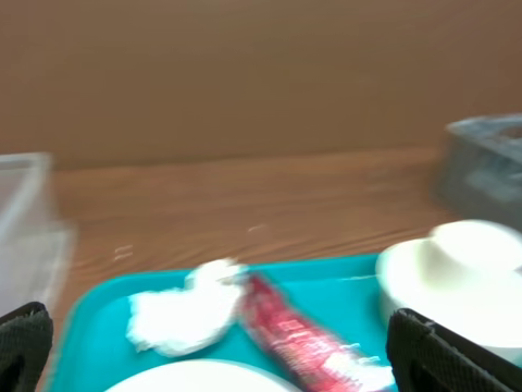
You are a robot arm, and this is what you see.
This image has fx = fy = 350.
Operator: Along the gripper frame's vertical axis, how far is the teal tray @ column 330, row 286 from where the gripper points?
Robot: down: 6.2in
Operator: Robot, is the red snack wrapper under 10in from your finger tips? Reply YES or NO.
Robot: YES
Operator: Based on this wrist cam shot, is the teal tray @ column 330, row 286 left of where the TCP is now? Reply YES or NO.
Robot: NO
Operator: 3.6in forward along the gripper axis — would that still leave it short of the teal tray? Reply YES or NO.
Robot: YES
